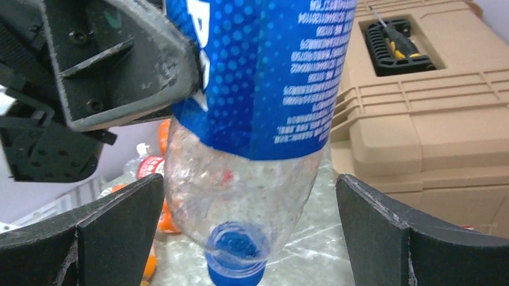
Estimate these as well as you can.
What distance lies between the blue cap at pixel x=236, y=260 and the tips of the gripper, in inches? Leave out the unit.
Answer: 1.6
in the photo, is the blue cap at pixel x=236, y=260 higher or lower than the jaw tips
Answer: lower
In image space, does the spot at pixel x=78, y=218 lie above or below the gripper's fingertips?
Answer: below
